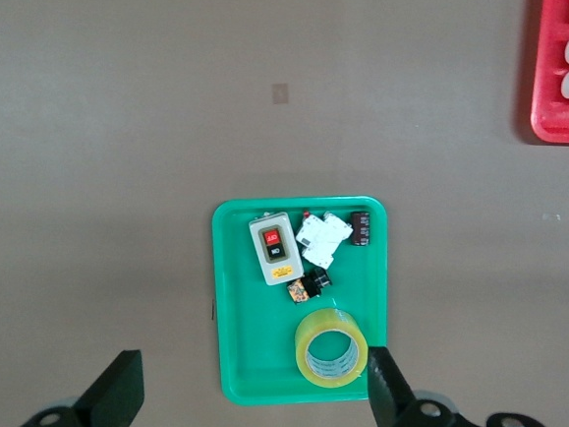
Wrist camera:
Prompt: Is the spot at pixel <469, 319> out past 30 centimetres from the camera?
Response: Yes.

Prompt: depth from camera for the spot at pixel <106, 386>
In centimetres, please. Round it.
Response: It's roughly 12 centimetres from the lens.

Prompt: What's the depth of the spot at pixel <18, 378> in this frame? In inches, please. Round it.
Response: Maybe 25 inches.

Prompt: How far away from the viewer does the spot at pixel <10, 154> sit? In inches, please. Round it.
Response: That's 23 inches.

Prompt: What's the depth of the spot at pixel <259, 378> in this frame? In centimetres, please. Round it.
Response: 63 centimetres, roughly.

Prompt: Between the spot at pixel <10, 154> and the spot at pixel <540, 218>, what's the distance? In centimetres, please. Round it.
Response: Roughly 84 centimetres in a straight line.

